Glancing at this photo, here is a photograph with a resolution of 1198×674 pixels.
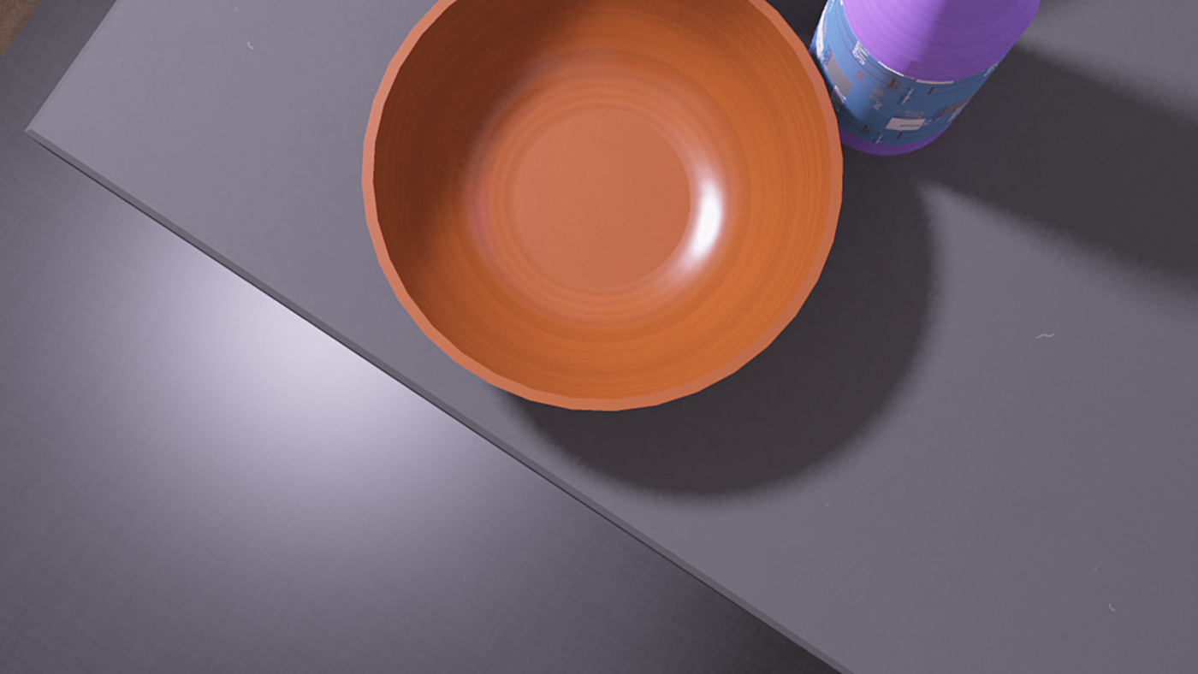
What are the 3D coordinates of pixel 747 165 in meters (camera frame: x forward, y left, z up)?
(0.579, -0.043, 0.050)

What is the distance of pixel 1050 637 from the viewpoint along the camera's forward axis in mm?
575

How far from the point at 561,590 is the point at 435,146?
2.545 feet

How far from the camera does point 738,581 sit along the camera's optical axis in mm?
577

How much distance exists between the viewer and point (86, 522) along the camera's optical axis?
1.320 meters

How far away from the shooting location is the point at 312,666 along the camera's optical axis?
130.9cm

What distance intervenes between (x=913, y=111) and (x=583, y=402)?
0.118 meters

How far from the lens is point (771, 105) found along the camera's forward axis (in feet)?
1.862

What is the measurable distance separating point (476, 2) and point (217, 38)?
0.089m

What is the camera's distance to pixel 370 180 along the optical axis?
1.779 feet

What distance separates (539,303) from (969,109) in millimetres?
141

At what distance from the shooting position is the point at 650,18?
57.3cm

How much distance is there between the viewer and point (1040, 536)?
578 mm

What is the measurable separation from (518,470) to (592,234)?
0.751 m

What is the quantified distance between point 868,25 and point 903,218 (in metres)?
0.113

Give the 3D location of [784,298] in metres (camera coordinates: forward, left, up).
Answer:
(0.546, -0.051, 0.010)

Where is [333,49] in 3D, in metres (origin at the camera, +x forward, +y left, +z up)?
(0.595, 0.079, 0.086)

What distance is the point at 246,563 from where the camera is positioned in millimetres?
1317
